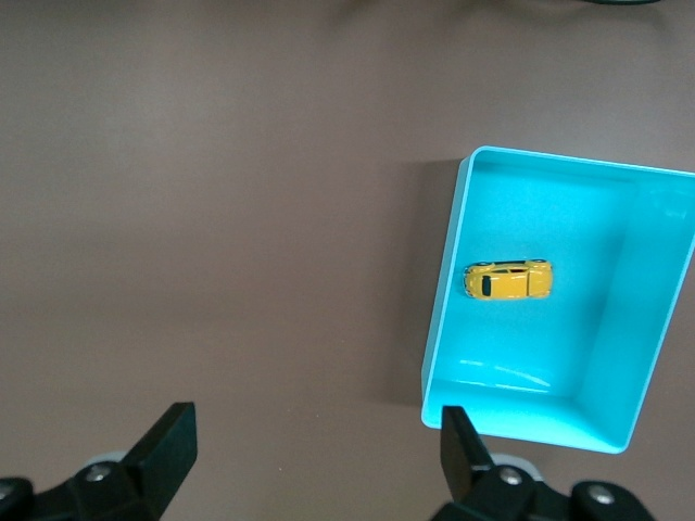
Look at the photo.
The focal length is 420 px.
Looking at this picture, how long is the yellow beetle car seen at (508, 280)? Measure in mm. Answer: Approximately 105mm.
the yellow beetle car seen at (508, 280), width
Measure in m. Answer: It's about 0.044m across.
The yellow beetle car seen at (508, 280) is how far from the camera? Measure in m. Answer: About 0.511m from the camera.
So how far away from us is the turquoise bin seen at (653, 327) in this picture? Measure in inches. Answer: It's 17.9in away.
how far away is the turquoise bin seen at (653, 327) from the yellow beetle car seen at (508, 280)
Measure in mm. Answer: About 157mm apart.
